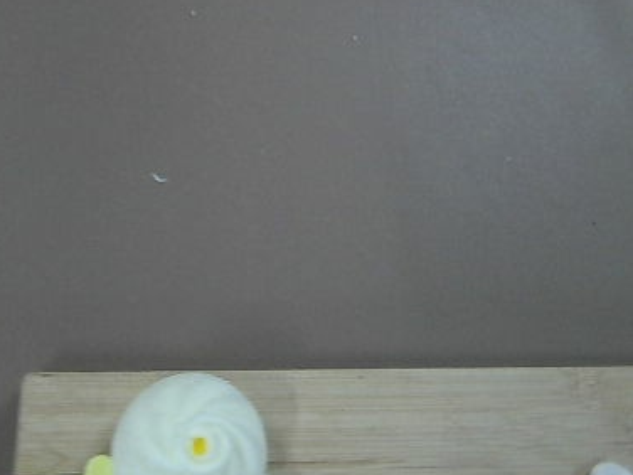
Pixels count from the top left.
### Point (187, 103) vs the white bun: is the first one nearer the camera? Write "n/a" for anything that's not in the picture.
no

